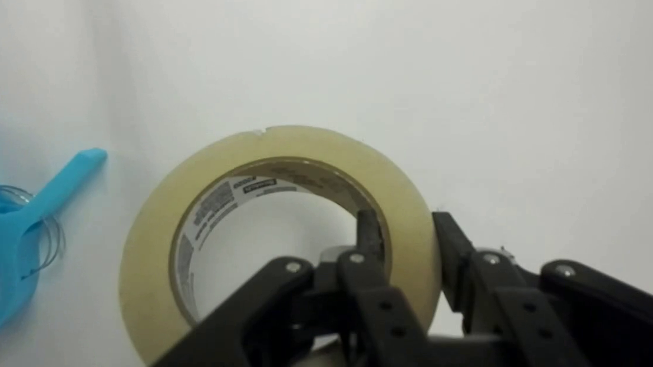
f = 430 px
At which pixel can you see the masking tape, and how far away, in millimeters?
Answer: (145, 260), 150 millimeters
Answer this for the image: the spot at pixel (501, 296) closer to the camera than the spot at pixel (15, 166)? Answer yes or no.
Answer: Yes.
